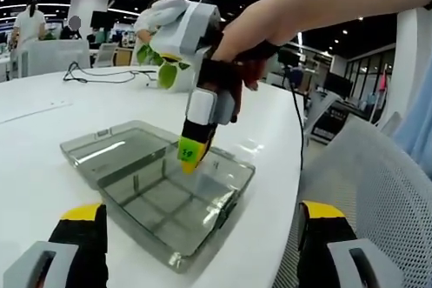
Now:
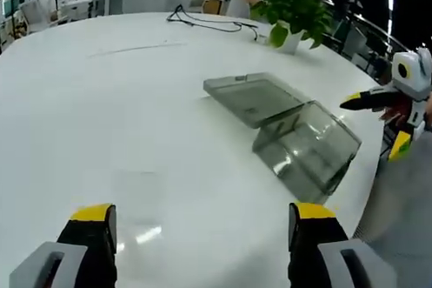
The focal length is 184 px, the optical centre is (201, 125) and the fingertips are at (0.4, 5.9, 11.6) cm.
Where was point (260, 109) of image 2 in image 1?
[113, 164]
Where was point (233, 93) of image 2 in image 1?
[89, 151]
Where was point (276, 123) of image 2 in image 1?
[129, 177]
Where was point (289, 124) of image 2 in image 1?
[156, 173]
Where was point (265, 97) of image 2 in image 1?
[130, 148]
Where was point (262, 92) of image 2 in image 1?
[129, 143]
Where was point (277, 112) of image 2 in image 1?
[125, 165]
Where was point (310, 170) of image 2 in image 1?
[185, 219]
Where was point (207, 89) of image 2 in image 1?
[63, 153]
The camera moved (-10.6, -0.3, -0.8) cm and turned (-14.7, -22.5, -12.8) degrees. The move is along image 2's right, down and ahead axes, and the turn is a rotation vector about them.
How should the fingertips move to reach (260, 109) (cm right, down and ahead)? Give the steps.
Same point in image 1: (113, 164)
Lens distortion: too large to triangulate
Depth: about 25.2 cm
Right of the camera: about 8.5 cm
Down from the camera: about -2.3 cm
From the fingertips = (right, down, depth) - fingertips = (8.5, -2.3, 25.2) - (0.4, 5.9, 11.6) = (8.1, -8.2, 13.6) cm
Between the fingers? no
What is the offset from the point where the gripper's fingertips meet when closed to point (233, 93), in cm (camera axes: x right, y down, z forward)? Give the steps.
Same point in image 1: (89, 151)
Lens distortion: too large to triangulate
Depth: about 27.4 cm
Right of the camera = (x - centre x) * depth / focal length = (233 - 201) * 27.4 / 184 = 4.8 cm
Down from the camera = (y - centre y) * depth / focal length = (93 - 125) * 27.4 / 184 = -4.8 cm
From the fingertips = (right, down, depth) - fingertips = (4.8, -4.8, 27.4) - (0.4, 5.9, 11.6) = (4.4, -10.7, 15.8) cm
Between the fingers? no
